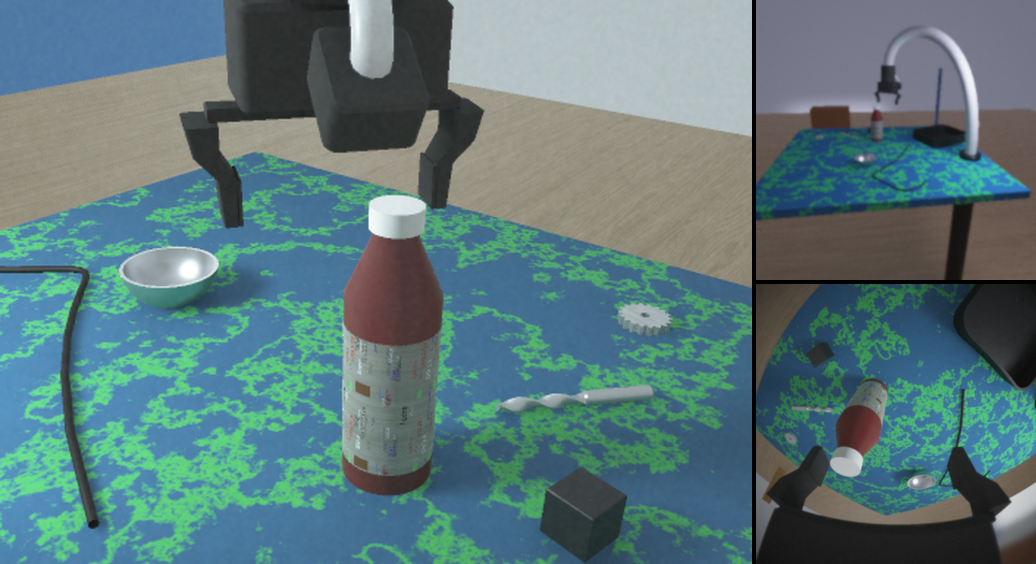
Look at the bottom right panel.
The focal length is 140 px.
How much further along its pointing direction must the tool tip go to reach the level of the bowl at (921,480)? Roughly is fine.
Ignoring sideways offset, the bowl at (921,480) is ahead of the fingertips along the gripper's pointing direction by 19 centimeters.
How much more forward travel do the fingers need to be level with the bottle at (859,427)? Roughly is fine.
The remaining forward travel before the fingers are even with the bottle at (859,427) is 5 centimeters.
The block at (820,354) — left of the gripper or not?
yes
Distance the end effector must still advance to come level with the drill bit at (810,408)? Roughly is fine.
Projected onto the approach axis, the distance from the fingertips to the drill bit at (810,408) comes to 18 centimeters.
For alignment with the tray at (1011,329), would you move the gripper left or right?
Compared with the jaws, the tray at (1011,329) is off to the right.
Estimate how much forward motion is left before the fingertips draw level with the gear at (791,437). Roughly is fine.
Depth-wise, along the approach, the gear at (791,437) lies in front of the fingers by 18 centimeters.
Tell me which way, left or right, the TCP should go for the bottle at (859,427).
Aligning the TCP with the bottle at (859,427) requires a shift to the left.
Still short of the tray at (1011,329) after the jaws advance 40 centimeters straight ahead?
no
